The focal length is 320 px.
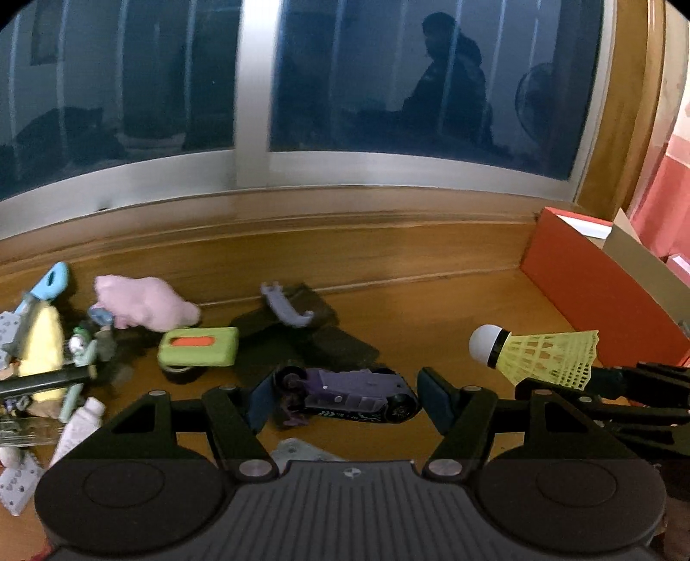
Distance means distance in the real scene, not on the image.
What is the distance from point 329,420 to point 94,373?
212mm

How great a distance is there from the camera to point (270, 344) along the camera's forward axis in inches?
11.64

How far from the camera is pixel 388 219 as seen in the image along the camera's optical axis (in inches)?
14.45

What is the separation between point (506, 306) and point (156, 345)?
1.417 feet

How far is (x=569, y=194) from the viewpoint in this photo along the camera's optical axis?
614mm

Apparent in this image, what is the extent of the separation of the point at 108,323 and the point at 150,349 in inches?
2.38

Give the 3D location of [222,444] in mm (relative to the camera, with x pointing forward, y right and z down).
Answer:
(67, -32, 36)

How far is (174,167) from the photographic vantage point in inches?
13.83

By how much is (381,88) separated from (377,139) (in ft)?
0.245

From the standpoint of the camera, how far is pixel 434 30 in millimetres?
330

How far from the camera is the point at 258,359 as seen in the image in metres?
0.280

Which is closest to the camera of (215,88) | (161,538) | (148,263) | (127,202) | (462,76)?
(161,538)

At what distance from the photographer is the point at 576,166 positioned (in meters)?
0.568

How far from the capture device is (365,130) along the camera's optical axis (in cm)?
39.9

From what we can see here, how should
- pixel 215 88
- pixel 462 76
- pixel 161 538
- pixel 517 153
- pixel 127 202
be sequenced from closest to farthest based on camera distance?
1. pixel 161 538
2. pixel 215 88
3. pixel 127 202
4. pixel 462 76
5. pixel 517 153

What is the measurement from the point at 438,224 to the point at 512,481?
37.0cm

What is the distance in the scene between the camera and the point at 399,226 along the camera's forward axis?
37.0cm

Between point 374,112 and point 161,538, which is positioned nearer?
point 161,538

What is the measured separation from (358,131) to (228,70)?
0.631ft

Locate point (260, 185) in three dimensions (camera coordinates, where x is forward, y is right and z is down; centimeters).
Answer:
(38.5, -11.9, -13.9)

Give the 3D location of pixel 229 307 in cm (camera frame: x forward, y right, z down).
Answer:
(34.1, -13.8, 1.5)

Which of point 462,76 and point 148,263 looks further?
point 462,76
